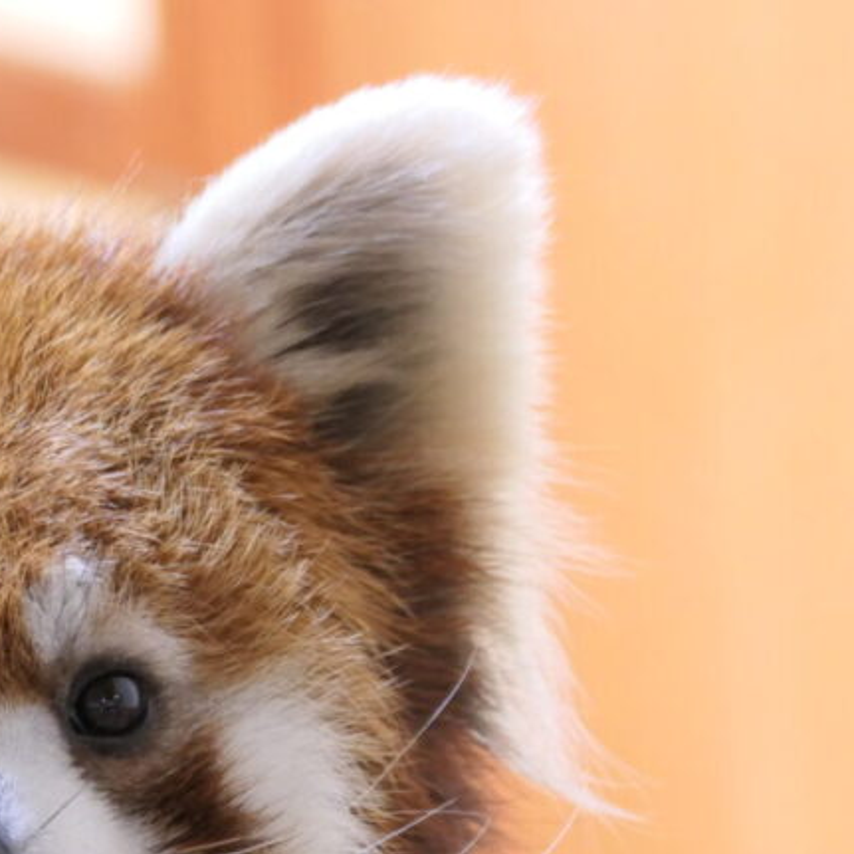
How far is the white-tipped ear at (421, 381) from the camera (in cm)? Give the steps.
Edges: (192, 206), (601, 808)
Physical span ≈ 10.8 cm
Span in the image = √((601 - 192)² + (808 - 206)²) = 728 px
Focal length ≈ 11570 px
Distance = focal length × physical span / span in the image = 11570 × 10.8 / 728 = 171.6 cm
